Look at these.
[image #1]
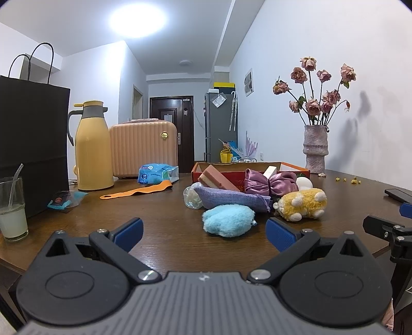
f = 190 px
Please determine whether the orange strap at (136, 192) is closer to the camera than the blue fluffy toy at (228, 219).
no
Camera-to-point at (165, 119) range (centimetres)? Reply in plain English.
I'd say 494.8 centimetres.
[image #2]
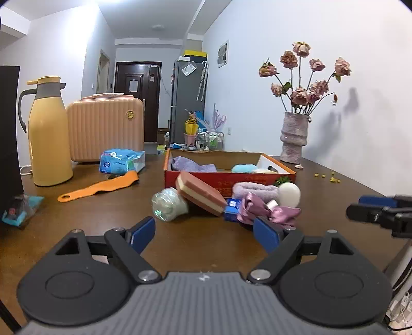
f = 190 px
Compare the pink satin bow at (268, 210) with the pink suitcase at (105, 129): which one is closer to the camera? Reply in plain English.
the pink satin bow
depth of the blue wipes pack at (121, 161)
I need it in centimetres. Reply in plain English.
Around 54.8 centimetres.
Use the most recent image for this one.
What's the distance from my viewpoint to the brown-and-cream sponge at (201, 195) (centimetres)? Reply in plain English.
Approximately 35.6 centimetres.
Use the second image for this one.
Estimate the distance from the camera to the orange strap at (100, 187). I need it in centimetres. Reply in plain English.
Roughly 45.2 centimetres from the viewpoint.
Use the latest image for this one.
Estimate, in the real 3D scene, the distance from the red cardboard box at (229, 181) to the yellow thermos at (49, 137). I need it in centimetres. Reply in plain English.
My estimate is 49.9 centimetres.
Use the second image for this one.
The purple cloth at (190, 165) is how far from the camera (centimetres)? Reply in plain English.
58.2 centimetres, roughly.
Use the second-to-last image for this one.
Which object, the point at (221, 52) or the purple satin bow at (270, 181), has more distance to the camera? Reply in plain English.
The point at (221, 52) is further away.
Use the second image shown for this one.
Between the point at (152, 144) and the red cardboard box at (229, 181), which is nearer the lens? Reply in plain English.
The red cardboard box at (229, 181) is nearer.
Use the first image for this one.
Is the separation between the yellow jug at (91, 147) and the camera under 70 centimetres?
yes
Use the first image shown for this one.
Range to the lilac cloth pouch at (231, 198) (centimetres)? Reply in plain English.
The lilac cloth pouch at (231, 198) sits about 33.8 centimetres away.
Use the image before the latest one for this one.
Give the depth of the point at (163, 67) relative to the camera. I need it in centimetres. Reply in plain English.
The point at (163, 67) sits about 409.1 centimetres away.
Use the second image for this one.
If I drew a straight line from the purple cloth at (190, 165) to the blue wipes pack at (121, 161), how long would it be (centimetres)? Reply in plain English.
About 21.5 centimetres apart.
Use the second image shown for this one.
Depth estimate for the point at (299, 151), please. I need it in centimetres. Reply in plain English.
Somewhere near 84.4 centimetres.
